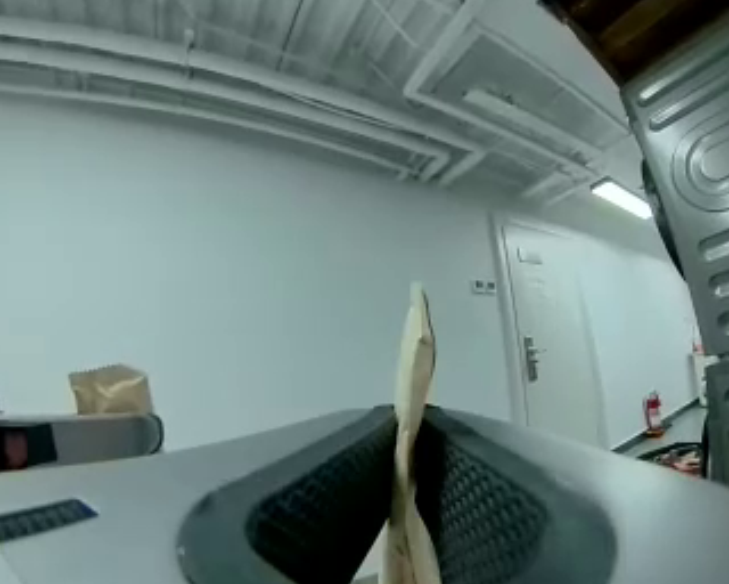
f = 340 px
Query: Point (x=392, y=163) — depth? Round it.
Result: 204 centimeters
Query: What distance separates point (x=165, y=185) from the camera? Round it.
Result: 166 centimeters
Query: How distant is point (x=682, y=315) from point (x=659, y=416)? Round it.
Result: 165 centimeters
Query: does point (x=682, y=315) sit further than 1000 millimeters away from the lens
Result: yes
